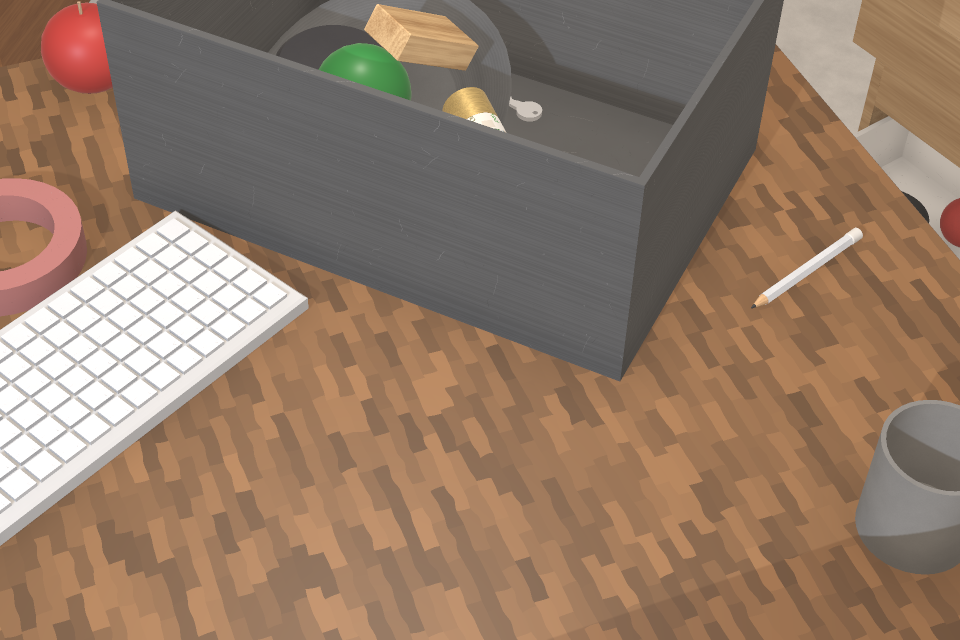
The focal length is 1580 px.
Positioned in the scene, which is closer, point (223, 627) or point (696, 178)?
point (223, 627)

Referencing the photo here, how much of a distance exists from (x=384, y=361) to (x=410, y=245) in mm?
78

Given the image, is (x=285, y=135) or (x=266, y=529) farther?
(x=285, y=135)

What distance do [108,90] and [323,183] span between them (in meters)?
0.280

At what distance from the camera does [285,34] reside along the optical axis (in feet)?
3.895

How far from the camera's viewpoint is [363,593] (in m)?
0.909

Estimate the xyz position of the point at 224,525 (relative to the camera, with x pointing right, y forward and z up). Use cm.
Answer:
(-15.2, 94.0, -12.2)

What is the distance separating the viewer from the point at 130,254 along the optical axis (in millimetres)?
1072

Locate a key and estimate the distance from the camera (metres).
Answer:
[526,110], 1.201 metres

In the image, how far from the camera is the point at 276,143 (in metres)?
1.023

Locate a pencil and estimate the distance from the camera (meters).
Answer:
[808,267], 1.087 meters

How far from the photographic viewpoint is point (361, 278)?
1.076 metres

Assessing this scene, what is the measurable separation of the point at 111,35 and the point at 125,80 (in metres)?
0.035

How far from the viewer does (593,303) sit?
3.234ft

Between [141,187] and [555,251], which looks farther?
[141,187]

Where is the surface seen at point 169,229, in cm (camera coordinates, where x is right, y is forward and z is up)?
(-21.4, 109.0, 6.3)

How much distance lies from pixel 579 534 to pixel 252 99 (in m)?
0.344

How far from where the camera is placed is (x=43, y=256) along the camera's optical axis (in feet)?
3.476

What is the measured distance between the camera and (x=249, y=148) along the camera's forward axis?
3.409ft
